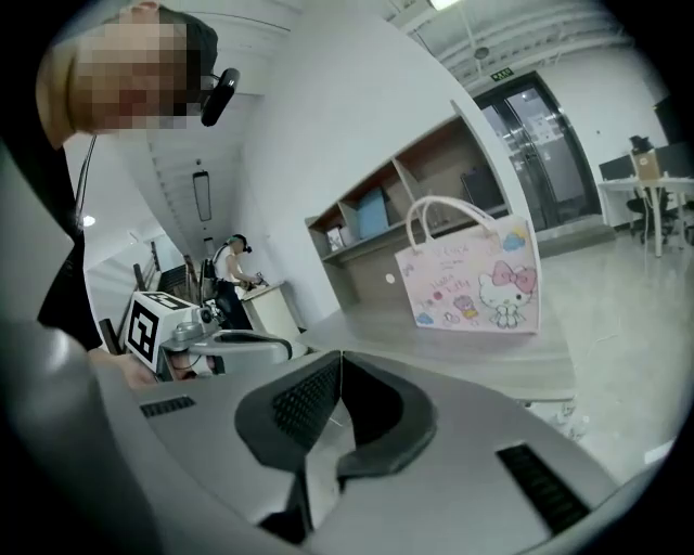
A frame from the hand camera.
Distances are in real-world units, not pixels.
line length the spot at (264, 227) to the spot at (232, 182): 1295 millimetres
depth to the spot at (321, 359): 97 millimetres
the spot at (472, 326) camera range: 355 millimetres
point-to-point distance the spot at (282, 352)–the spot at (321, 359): 72 millimetres
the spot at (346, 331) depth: 706 millimetres
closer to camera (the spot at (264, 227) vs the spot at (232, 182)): the spot at (264, 227)
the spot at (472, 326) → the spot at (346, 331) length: 495 millimetres
